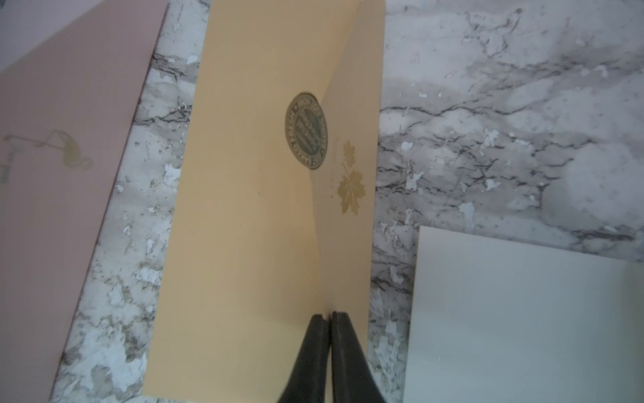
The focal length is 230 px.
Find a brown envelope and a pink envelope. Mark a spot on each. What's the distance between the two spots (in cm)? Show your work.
Brown envelope: pixel (269, 259), depth ≈ 11.5 cm
Pink envelope: pixel (70, 90), depth ≈ 11.0 cm
Difference in the image plane ≈ 12.4 cm
Depth difference = 11.5 - 11.0 = 0.5 cm
Straight-line distance = sqrt(difference in the image plane^2 + depth difference^2) = sqrt(12.4^2 + 0.5^2) = 12.4 cm
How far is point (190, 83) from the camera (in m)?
0.137
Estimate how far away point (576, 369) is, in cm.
11.2
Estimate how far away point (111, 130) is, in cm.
12.6
